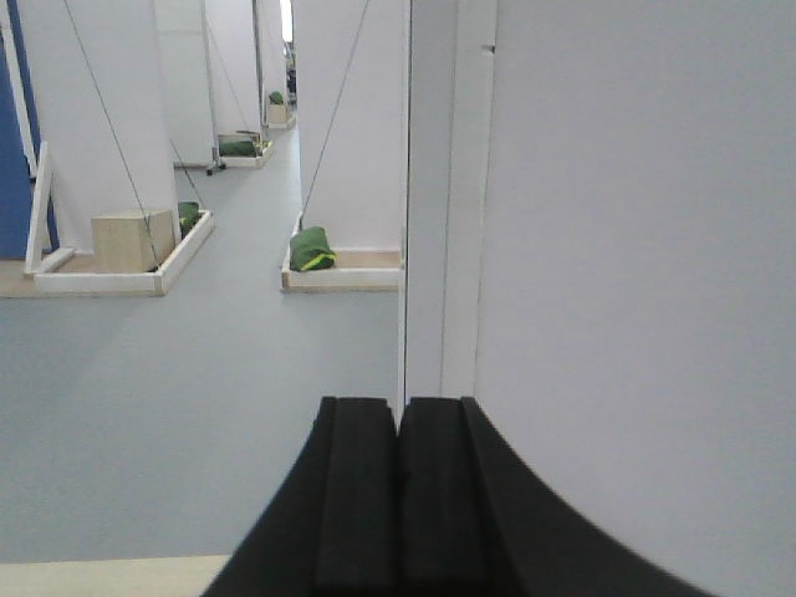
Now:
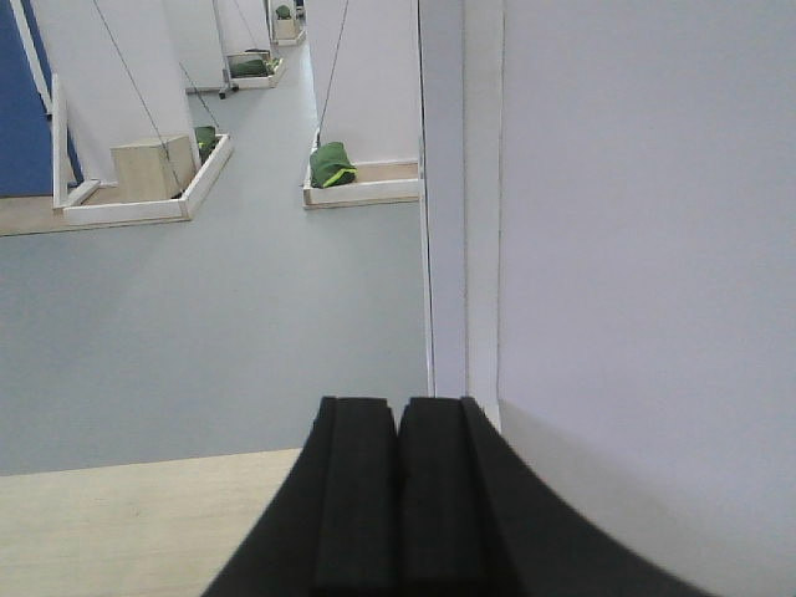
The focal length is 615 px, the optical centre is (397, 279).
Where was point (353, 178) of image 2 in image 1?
[332, 263]
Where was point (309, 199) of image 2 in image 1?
[286, 282]
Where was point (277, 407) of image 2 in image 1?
[236, 503]
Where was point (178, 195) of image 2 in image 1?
[154, 269]
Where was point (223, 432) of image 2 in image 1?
[175, 528]
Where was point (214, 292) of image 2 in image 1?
[181, 373]
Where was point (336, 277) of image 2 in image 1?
[308, 364]
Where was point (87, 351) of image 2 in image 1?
[40, 429]
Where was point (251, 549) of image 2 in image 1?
on the gripper
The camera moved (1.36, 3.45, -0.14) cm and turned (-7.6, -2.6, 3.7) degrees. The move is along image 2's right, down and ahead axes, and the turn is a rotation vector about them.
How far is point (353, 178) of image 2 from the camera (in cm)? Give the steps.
In image 1: (332, 263)
Lens distortion: small
With the camera's turn undone = (332, 263) rotated by (7.6, 2.6, -3.7) degrees = (356, 184)
Shift in y = 184 - 178 = 6 px, too small to triangulate
Depth ≈ 291.6 cm
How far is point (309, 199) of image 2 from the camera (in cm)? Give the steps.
In image 1: (286, 282)
Lens distortion: small
With the camera's turn undone = (286, 282) rotated by (7.6, 2.6, -3.7) degrees = (312, 207)
Shift in y = 207 - 199 = 8 px, too small to triangulate
Depth ≈ 285.6 cm
